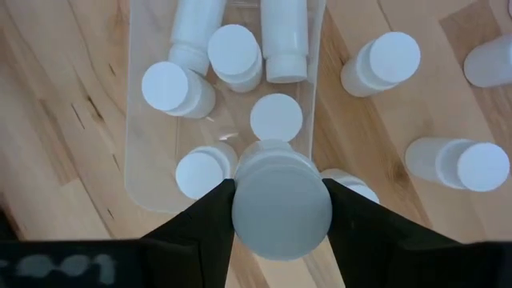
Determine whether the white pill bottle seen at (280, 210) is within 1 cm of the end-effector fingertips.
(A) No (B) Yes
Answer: A
